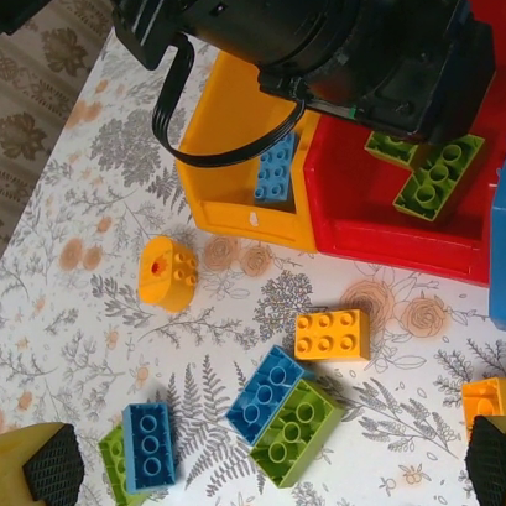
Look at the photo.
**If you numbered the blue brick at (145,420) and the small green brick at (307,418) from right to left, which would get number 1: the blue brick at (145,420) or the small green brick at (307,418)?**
The small green brick.

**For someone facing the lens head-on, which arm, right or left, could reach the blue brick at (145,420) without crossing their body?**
Right.

